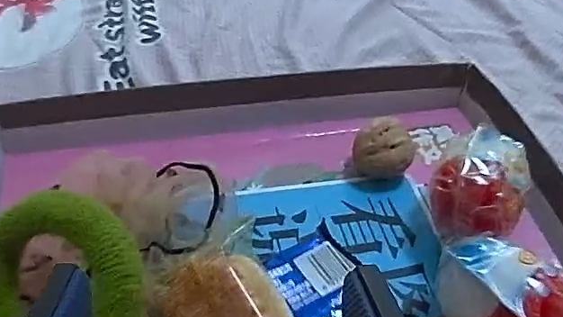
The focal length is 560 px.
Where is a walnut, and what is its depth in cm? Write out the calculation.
Location: (382, 150)
Edge pixels: (384, 117), (384, 177)
Apparent span = 177 − 117 = 60 px
Actual span ≈ 3.2 cm
Distance = focal length × actual span / apparent span = 560 × 3.2 / 60 = 29.9 cm
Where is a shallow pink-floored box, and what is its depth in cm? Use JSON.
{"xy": [277, 130], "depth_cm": 32.4}
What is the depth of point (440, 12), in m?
0.436
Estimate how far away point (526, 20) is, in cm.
42.4
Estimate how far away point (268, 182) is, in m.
0.294
